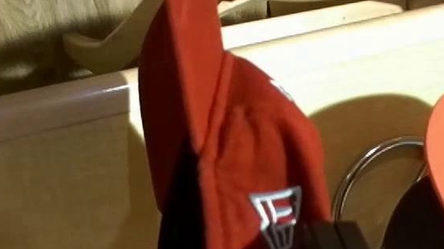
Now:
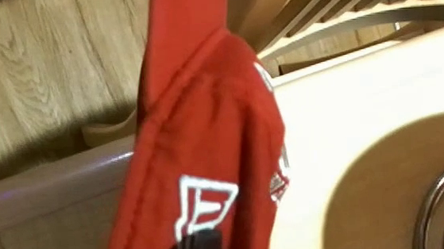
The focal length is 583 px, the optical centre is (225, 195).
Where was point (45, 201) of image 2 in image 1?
[5, 129]
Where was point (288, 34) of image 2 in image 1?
out of view
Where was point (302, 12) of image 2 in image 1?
out of view
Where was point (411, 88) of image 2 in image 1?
[354, 68]
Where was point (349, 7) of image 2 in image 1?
out of view
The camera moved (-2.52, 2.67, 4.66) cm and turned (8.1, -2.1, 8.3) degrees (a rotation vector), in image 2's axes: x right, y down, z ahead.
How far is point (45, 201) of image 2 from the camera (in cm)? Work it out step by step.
Match in image 1: (5, 129)
Lens distortion: small
Corrected for the turn = (5, 129) rotated by (-8.1, 2.1, -8.3) degrees = (28, 242)
Shift in y = 242 - 201 = 41 px
Pixels from centre = 242 - 195 = 47 px
Depth = (focal length * move down - pixels from centre * move ahead) / shift = (583 * 2.67 - 47 * 4.66) / 41 = (1556.61 - 219.02) / 41 = 1337.59 / 41 = 32.6 cm
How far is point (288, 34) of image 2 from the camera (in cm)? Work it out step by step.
Match in image 1: out of view, so can't triangulate
Estimated depth ≈ 62.0 cm
